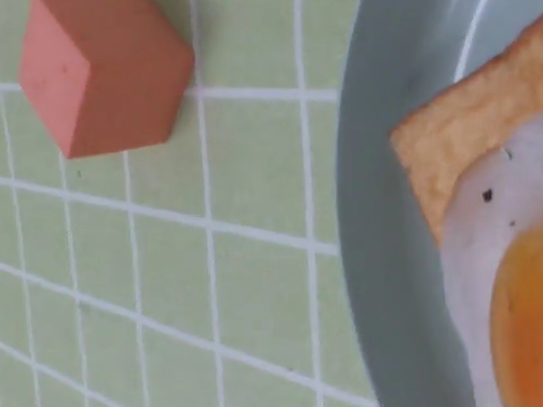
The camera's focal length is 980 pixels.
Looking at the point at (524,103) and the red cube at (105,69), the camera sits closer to the point at (524,103).
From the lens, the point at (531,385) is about 124 mm away.
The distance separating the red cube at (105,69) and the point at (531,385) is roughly 179 mm.
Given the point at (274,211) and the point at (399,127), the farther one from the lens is the point at (274,211).
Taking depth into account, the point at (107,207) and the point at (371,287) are 154 mm apart.
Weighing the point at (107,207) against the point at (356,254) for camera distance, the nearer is the point at (356,254).
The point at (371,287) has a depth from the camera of 218 mm.
